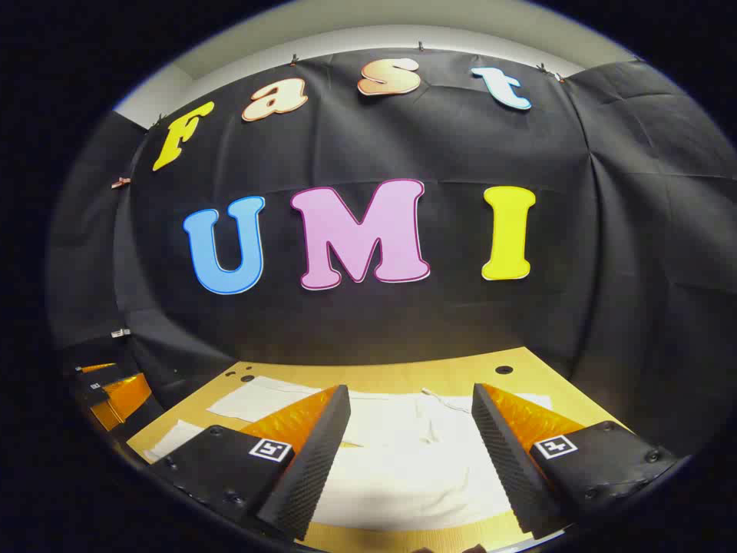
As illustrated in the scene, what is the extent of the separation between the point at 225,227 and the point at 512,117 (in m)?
0.969

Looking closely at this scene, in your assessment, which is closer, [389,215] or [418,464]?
[418,464]

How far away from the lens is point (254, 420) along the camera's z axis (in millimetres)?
475

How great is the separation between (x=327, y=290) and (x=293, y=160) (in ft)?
1.412

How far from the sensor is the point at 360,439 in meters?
0.406

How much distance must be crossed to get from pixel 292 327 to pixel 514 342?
758mm

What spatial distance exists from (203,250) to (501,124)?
1.011 m

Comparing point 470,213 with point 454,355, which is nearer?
point 470,213

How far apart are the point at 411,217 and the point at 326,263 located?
260mm

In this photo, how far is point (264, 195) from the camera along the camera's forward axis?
63.1cm

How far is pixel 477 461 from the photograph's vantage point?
0.925ft

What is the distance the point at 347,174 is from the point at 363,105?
0.263m

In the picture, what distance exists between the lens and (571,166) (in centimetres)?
55.5

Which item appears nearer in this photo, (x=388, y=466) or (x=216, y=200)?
(x=388, y=466)

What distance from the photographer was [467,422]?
0.415m

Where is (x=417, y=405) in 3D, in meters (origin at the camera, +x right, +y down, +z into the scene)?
(0.108, 0.361, 0.518)

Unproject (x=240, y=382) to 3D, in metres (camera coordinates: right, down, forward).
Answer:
(-0.439, 0.382, 0.665)

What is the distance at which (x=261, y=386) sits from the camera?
0.645 metres

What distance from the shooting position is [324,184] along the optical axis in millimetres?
610

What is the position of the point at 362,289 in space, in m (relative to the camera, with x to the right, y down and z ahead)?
(-0.016, 0.042, 0.678)

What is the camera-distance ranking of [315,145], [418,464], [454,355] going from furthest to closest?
[454,355]
[315,145]
[418,464]

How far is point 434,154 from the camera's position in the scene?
0.575 meters

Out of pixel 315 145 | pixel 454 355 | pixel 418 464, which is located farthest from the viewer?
pixel 454 355
